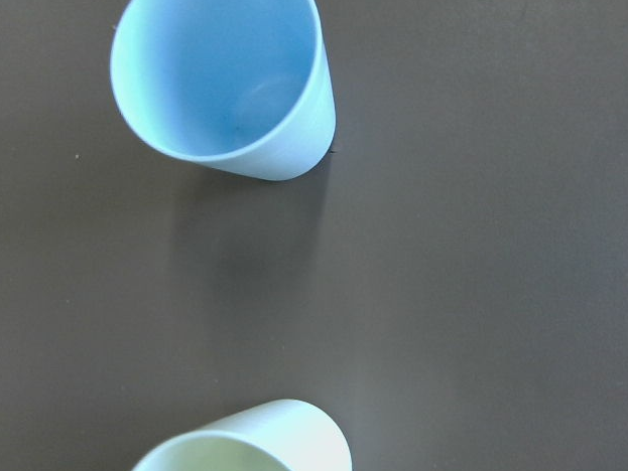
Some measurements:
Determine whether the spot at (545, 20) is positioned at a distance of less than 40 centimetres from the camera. Yes
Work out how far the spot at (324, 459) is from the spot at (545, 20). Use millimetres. 205
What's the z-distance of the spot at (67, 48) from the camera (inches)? 10.3
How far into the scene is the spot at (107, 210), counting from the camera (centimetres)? 24.7
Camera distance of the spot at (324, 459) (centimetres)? 17.1
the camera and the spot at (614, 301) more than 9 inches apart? No
